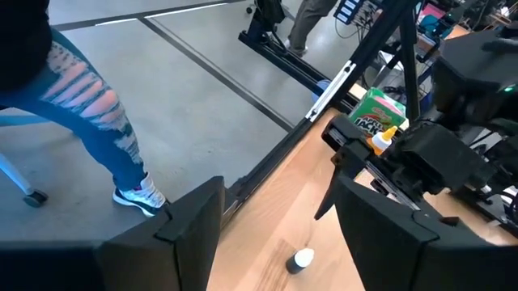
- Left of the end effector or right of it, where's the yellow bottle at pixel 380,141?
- Right, no doubt.
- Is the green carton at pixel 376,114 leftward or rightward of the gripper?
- Right!
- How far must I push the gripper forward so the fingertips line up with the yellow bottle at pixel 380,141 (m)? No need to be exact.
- 0.29 meters along the approach axis.
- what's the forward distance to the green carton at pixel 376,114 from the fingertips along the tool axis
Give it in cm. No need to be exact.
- Still 35 centimeters.
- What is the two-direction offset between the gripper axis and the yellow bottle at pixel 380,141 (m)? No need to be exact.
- It's 0.18 meters right and 0.09 meters down.
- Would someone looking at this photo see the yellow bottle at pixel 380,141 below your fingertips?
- No.
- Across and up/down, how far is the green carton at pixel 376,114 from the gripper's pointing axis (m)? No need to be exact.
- Move the gripper 0.19 meters right and 0.05 meters down.
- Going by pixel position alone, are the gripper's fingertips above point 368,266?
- Yes.
